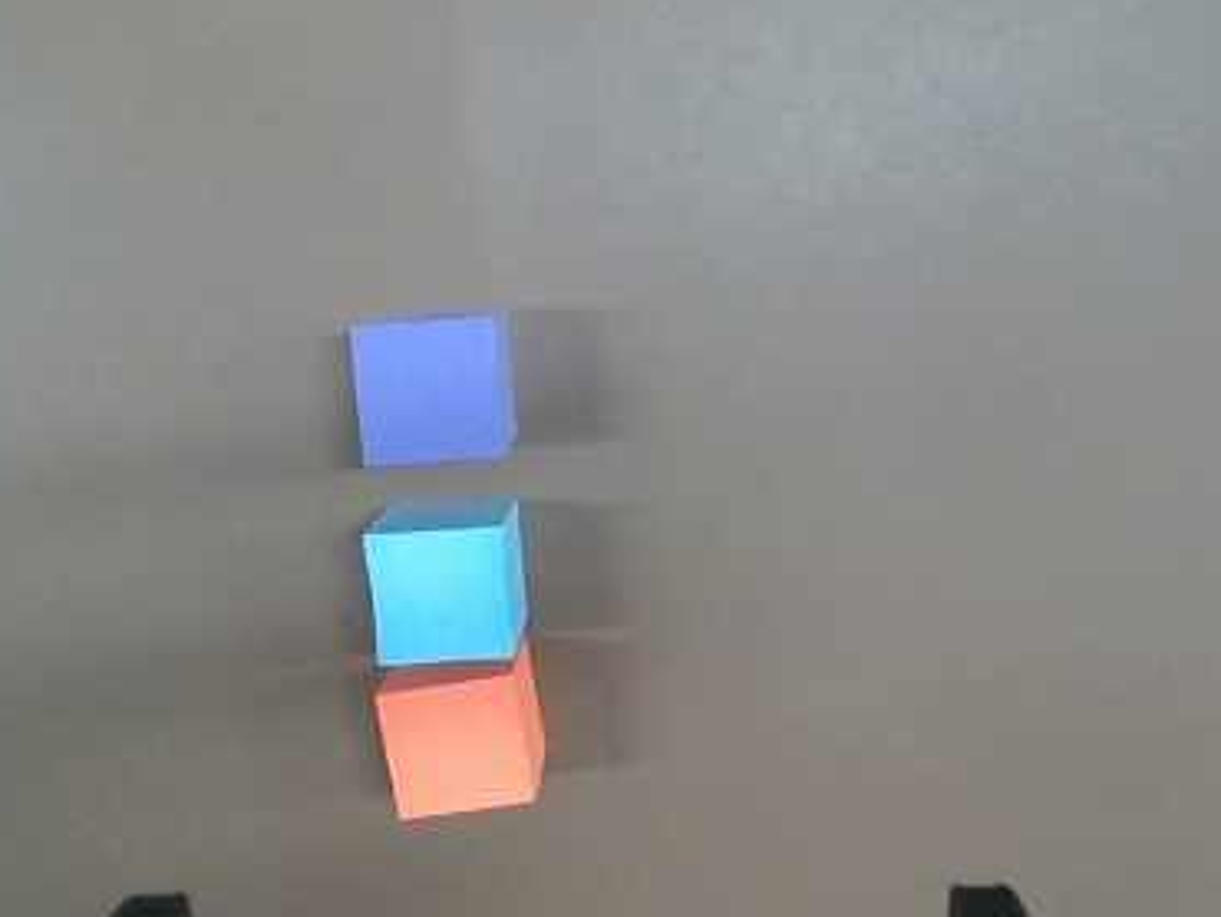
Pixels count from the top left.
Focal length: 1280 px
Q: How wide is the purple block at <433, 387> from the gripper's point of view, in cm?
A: Probably around 6.8 cm.
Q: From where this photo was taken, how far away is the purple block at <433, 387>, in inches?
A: The depth is 21.0 in.
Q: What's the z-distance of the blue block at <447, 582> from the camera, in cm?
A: It's roughly 54.9 cm from the lens.
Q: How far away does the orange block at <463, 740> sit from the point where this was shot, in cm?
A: The depth is 56.2 cm.
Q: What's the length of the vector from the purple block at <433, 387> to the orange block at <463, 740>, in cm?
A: My estimate is 15.7 cm.
